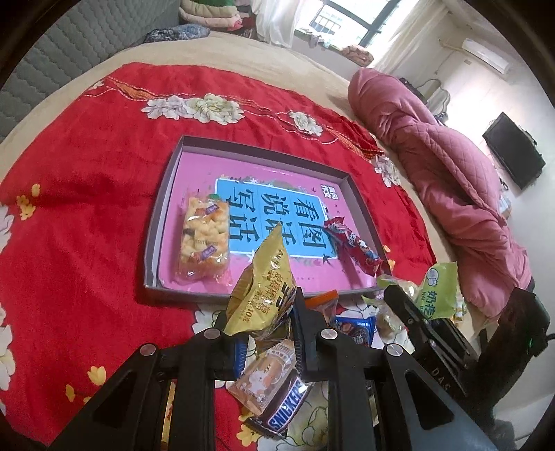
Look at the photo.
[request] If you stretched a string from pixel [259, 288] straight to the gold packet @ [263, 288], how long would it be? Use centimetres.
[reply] 0.2 centimetres
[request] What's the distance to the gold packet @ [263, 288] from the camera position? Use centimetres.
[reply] 8.9 centimetres
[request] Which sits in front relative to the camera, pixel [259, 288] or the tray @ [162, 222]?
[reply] pixel [259, 288]
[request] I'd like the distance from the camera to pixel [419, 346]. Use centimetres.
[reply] 11.5 centimetres
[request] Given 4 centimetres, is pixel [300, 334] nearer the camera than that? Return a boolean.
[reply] false
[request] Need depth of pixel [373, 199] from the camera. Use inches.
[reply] 16.0 inches
